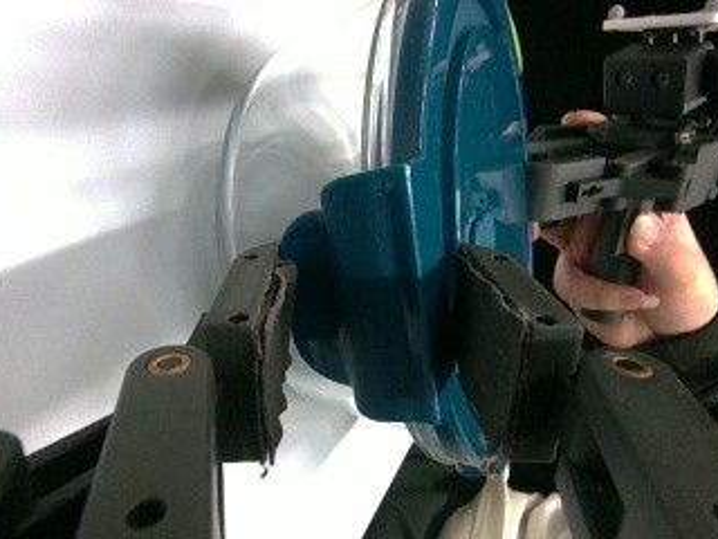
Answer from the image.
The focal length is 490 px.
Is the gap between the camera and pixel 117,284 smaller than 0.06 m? no
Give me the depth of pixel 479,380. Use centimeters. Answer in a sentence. Seen from the camera, pixel 479,380 lies at a depth of 9.3 cm.
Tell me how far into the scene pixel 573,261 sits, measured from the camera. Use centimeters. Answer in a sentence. In camera coordinates, pixel 573,261 has a depth of 29.6 cm.
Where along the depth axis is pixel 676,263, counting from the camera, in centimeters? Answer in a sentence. The camera sees pixel 676,263 at a depth of 26.5 cm.
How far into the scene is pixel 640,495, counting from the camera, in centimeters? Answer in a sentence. From where the picture was taken, pixel 640,495 is about 5.0 cm away.
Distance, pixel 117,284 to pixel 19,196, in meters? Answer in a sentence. Going straight from pixel 117,284 to pixel 19,196 covers 0.031 m.
